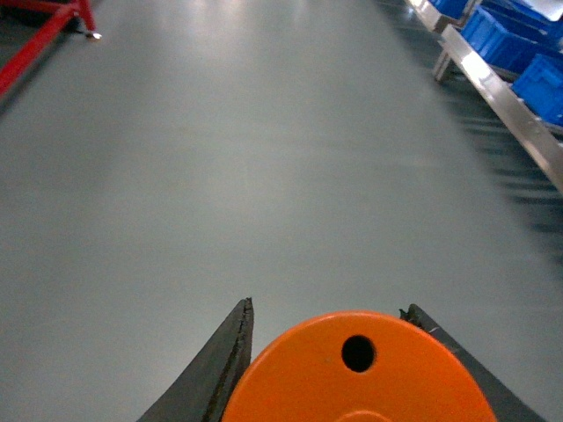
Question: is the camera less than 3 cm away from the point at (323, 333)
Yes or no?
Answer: no

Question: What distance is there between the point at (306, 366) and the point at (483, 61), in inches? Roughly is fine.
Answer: Around 84 in, point to point.

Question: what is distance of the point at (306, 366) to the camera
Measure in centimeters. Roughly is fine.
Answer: It's roughly 6 cm from the lens.

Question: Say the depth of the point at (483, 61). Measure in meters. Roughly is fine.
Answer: Estimated at 1.77 m.

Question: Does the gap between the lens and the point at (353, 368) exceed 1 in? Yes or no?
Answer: yes

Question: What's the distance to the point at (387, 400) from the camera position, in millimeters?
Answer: Its depth is about 61 mm.

